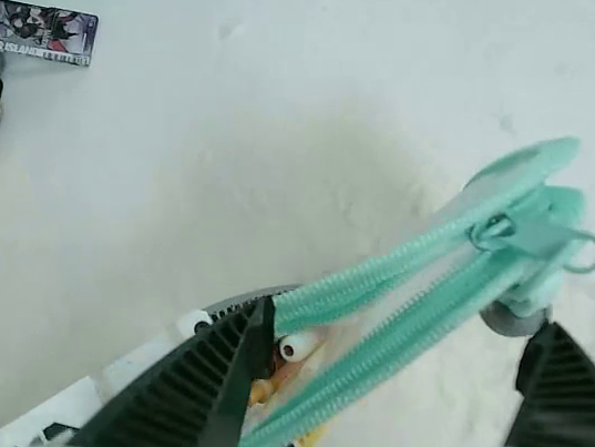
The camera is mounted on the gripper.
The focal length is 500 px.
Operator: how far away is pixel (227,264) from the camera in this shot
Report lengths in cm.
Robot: about 36.0 cm
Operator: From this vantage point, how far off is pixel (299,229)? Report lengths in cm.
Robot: about 35.3 cm
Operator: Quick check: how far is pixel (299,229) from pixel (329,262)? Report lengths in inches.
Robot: about 1.3 in
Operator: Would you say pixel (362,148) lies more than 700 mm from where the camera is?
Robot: no
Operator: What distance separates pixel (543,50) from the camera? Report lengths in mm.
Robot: about 340 mm
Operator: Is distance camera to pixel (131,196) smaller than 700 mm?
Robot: yes
